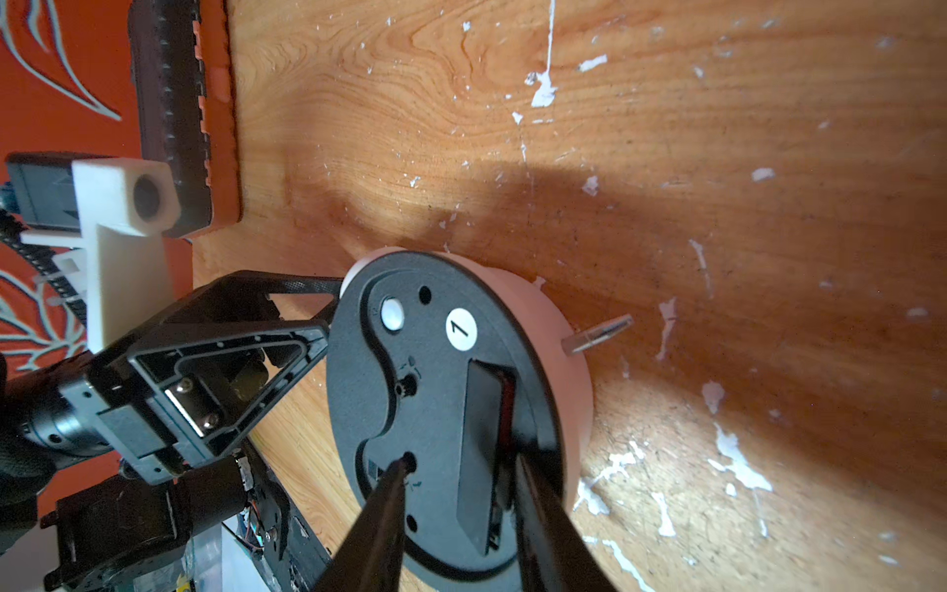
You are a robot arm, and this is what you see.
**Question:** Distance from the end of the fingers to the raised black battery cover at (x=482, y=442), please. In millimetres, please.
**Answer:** 11 millimetres

